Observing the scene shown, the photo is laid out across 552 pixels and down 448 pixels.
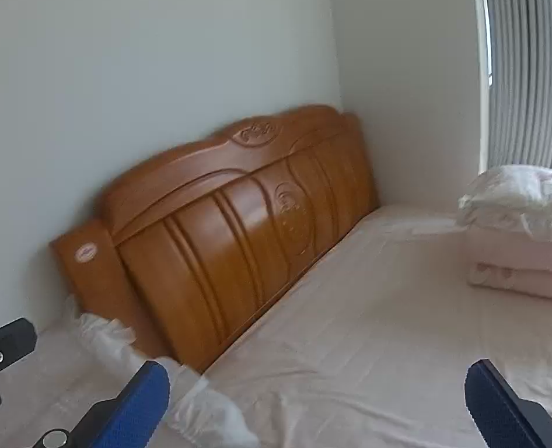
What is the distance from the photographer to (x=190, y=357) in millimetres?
937

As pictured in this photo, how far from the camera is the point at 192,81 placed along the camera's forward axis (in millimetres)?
1081

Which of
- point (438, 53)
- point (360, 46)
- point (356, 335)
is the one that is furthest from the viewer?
point (360, 46)

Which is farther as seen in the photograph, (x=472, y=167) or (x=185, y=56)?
(x=472, y=167)

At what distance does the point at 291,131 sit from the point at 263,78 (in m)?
0.241

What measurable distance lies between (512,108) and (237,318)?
70.08 inches

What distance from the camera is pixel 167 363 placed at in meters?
0.558

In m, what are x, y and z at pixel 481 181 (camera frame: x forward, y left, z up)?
(1.190, -0.761, 0.177)

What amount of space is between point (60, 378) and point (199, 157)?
0.709 m

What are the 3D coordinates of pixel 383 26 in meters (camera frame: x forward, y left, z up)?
(1.498, -0.486, 0.972)

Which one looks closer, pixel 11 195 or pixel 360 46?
pixel 11 195

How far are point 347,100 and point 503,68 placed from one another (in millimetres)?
903

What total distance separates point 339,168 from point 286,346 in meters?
0.844

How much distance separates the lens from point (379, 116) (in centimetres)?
171.1

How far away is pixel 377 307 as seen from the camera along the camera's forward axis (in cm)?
111.1

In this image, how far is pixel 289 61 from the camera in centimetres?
143.4

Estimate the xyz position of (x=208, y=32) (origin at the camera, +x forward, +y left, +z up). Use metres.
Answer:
(1.090, 0.242, 0.655)

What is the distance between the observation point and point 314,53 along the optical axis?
1559 mm

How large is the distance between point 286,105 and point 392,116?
1.880 ft

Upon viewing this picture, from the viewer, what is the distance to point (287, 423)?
0.758m

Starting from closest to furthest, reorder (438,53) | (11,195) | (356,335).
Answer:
(11,195), (356,335), (438,53)

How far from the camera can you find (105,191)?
2.839 ft
